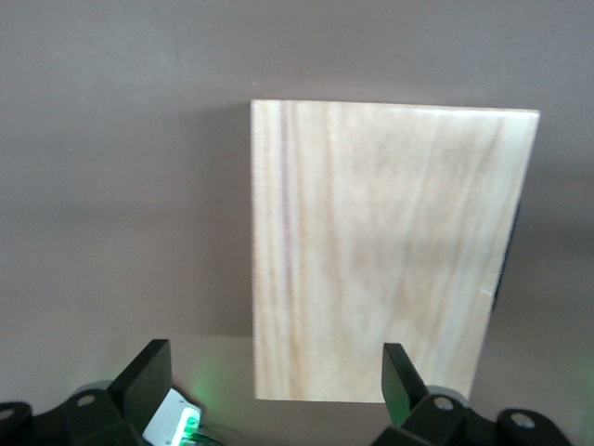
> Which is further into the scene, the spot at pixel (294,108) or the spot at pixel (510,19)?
The spot at pixel (510,19)
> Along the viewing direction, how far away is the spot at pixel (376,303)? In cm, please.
~38.6 centimeters
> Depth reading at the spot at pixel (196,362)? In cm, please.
~67.3 centimeters
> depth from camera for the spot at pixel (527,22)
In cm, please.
~48.1 centimeters
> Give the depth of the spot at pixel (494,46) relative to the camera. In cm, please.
~49.1 centimeters
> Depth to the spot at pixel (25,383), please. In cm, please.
~69.2 centimeters
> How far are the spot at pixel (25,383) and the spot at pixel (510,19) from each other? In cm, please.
~102.3 centimeters
